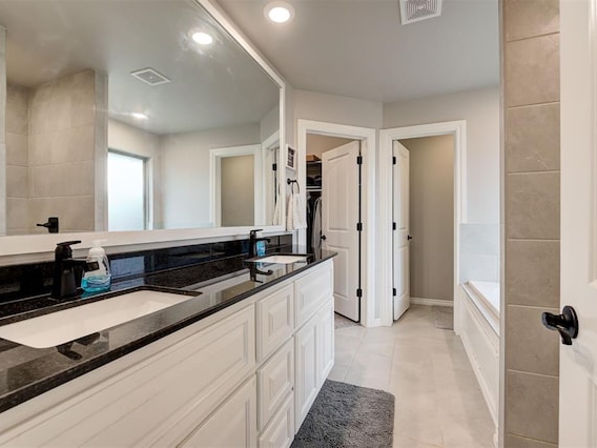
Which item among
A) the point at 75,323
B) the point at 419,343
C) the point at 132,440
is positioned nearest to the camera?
the point at 132,440

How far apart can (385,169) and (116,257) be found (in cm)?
280

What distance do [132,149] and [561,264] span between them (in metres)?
1.55

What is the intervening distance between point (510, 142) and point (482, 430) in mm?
1553

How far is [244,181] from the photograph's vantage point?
2.17 metres

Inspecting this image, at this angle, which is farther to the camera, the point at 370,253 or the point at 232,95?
the point at 370,253

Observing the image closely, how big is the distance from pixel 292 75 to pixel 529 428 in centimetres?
277

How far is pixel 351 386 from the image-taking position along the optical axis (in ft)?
7.05

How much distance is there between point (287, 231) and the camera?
2.76 meters

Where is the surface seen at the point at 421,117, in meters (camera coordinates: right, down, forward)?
(1.29, -1.12, 3.25)

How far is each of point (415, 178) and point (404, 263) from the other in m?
1.24

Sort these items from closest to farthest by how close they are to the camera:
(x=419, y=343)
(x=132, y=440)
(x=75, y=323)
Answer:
(x=132, y=440)
(x=75, y=323)
(x=419, y=343)

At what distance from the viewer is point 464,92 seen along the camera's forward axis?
309 cm

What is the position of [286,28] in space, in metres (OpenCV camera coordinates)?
(-0.08, -1.29, 2.04)

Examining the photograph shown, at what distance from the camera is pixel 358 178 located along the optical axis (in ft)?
11.2

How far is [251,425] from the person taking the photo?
43.4 inches

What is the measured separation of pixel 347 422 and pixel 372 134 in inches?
106

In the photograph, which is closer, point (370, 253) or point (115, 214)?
point (115, 214)

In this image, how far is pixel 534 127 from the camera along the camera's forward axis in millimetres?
1270

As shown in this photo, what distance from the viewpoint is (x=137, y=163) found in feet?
4.50

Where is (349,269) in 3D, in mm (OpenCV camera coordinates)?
(573, 515, 3493)

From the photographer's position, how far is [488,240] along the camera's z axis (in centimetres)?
300

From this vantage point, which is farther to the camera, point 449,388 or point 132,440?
point 449,388
